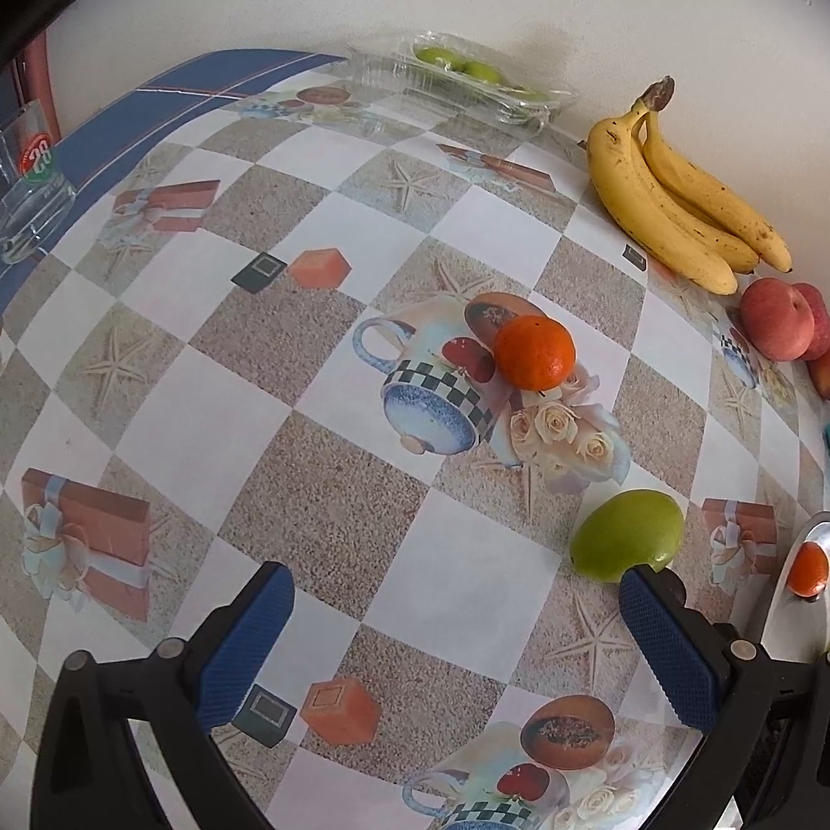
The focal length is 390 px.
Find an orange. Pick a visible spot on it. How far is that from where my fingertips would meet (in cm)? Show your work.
Where the fingertips would meet: pixel (452, 551), depth ≈ 13.1 cm
Orange: pixel (533, 350), depth ≈ 16.0 cm
Ahead = object depth - fingertip depth = 16.0 - 13.1 = 2.9 cm
Right of the fingertips ≈ 3.4 cm
Down from the fingertips ≈ -7.7 cm
Straight-line distance = sqrt(ahead^2 + right^2 + down^2) = sqrt(2.9^2 + 3.4^2 + (-7.7)^2) = 8.9 cm
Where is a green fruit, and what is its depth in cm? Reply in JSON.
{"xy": [639, 528], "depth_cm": 14.4}
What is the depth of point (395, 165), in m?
0.21
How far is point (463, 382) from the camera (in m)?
0.18
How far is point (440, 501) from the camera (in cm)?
16.0
